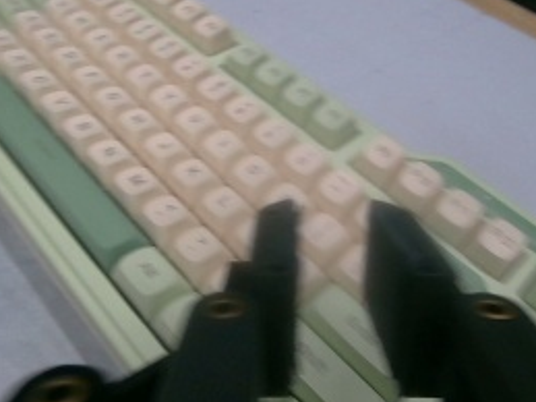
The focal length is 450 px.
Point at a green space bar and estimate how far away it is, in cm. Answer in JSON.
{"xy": [96, 220], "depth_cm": 15.6}
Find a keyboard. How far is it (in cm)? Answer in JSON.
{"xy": [139, 127], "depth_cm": 18.5}
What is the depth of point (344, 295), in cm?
15.0
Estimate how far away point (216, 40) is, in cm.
22.4
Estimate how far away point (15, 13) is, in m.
0.223
